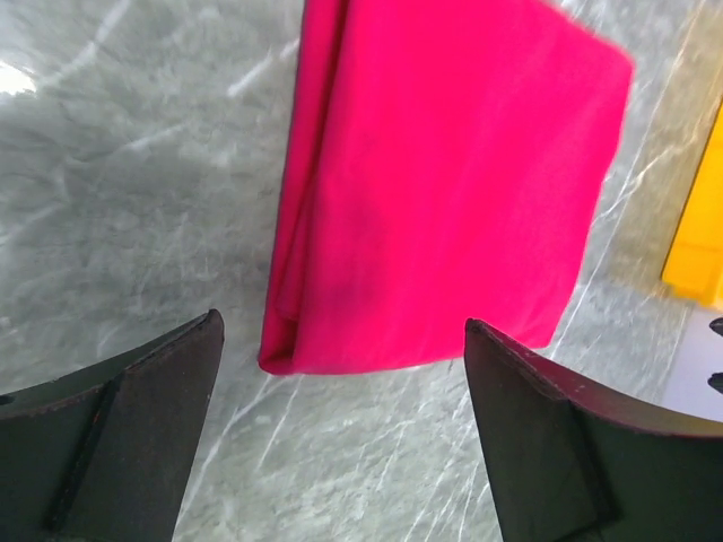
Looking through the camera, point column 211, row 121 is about 175 mm away.
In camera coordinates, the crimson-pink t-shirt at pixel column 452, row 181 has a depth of 236 mm.
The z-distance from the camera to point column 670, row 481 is 53 mm.
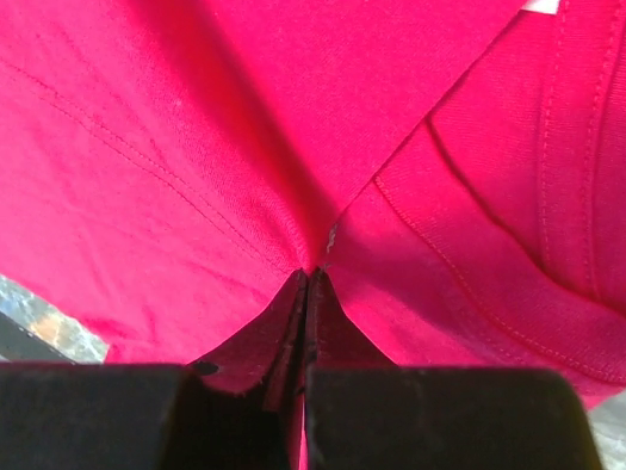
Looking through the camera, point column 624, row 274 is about 108 mm away.
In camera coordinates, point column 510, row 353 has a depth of 129 mm.
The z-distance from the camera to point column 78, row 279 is 280 mm.
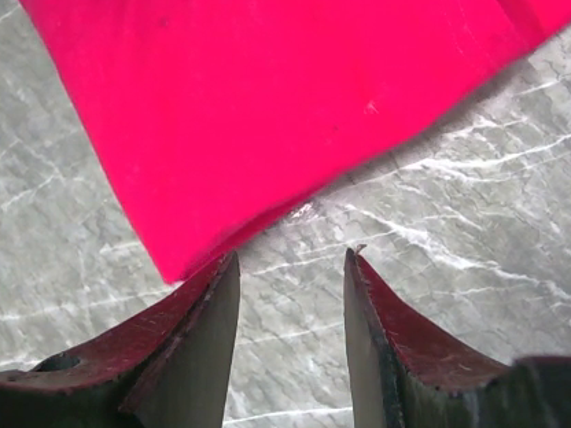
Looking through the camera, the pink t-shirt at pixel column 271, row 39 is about 254 mm away.
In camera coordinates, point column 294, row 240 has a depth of 268 mm.
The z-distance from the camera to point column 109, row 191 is 307 mm.
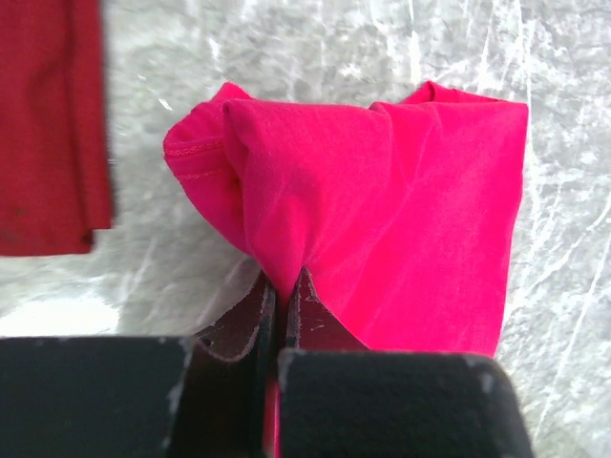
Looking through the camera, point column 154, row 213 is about 200 mm away.
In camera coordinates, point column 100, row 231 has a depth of 192 mm.
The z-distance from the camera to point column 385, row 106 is 223 mm.
